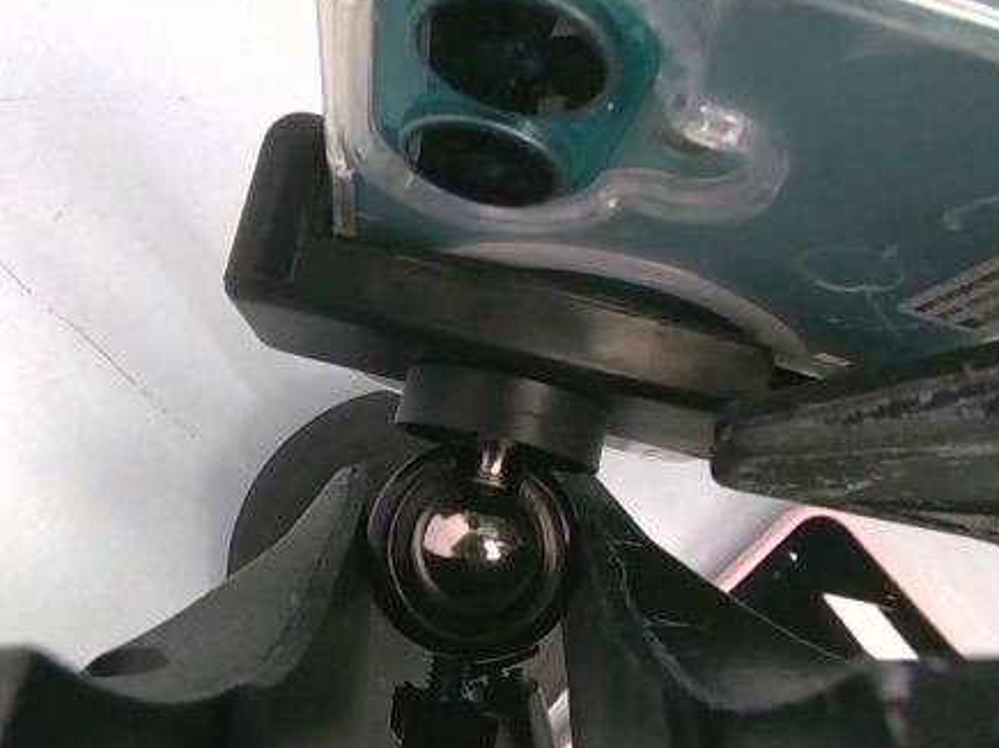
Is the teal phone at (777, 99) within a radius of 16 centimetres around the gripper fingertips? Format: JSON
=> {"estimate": true}
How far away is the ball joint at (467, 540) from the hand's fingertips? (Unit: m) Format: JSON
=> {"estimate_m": 0.042}
